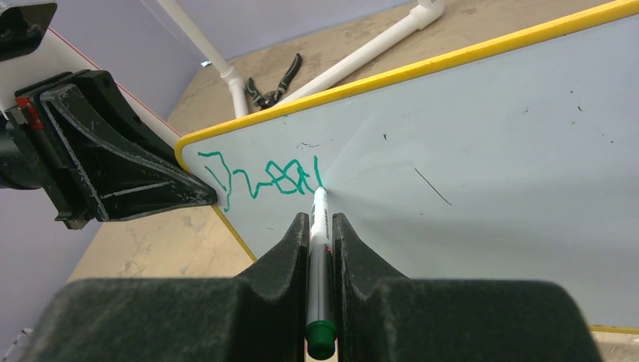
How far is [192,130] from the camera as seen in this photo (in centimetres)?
72.2

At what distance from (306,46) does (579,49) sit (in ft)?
1.988

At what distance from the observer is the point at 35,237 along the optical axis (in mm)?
625

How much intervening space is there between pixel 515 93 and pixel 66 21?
34.09 inches

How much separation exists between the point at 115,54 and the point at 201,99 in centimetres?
21.3

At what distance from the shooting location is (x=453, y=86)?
0.498ft

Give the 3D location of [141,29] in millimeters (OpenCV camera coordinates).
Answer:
(-454, -384, 797)

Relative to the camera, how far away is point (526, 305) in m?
0.032

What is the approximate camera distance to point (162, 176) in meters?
0.243

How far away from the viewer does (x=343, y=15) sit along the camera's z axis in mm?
666

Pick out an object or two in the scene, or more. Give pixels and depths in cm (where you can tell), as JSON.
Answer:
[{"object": "board", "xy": [490, 142], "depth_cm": 16.1}, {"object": "marker", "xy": [319, 205]}]

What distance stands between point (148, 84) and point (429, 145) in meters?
0.840

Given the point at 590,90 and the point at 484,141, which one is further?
the point at 484,141

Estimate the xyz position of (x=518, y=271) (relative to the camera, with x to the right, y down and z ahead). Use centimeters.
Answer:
(12.0, 5.4, 20.2)

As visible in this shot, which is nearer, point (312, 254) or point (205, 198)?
point (312, 254)

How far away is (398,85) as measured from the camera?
16.1 cm

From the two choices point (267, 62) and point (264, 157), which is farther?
point (267, 62)

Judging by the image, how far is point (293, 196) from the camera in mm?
233
